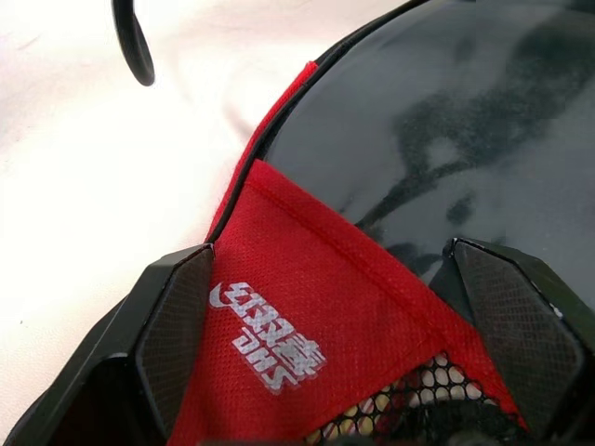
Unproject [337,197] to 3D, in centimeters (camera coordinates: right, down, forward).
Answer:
(1.4, -0.8, 11.1)

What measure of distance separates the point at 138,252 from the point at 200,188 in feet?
0.102

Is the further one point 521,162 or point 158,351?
point 521,162

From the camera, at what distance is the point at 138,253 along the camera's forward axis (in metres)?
0.126

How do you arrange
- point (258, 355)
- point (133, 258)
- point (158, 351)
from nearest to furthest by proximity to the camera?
point (158, 351) < point (258, 355) < point (133, 258)

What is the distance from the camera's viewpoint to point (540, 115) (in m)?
0.111

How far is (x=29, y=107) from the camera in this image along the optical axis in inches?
6.63

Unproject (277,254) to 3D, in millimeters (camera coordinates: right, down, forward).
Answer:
(-4, 9, 104)

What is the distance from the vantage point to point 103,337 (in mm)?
62

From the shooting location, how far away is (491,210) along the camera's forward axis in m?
0.104

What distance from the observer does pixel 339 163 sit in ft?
0.374

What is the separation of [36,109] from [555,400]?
21.1 centimetres

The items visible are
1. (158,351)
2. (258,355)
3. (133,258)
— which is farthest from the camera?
(133,258)

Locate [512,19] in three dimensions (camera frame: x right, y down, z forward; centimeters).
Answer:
(7.4, -6.9, 12.3)

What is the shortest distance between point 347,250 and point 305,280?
0.014m

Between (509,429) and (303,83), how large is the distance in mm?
111

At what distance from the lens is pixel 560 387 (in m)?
0.062

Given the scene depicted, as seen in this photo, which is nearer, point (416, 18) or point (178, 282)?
point (178, 282)

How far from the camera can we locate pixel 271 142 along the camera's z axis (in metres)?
0.120

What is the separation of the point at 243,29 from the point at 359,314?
14.9cm

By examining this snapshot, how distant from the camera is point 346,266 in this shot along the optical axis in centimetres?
10.1
